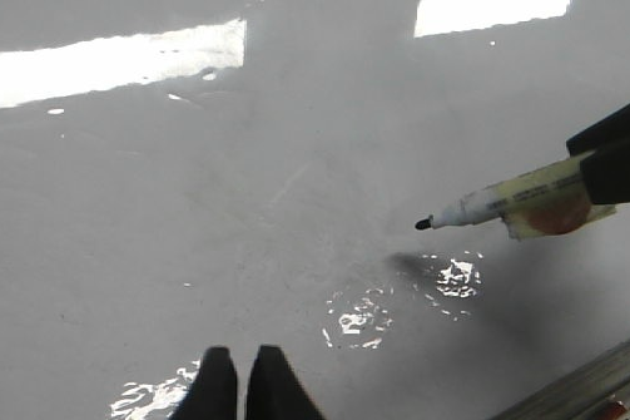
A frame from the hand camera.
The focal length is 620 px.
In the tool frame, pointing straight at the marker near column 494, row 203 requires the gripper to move down.
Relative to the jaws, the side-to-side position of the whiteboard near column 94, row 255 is 2 inches left.
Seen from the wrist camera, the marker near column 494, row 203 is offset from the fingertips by 5 inches right.
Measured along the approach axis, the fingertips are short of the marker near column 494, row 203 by 7 inches.
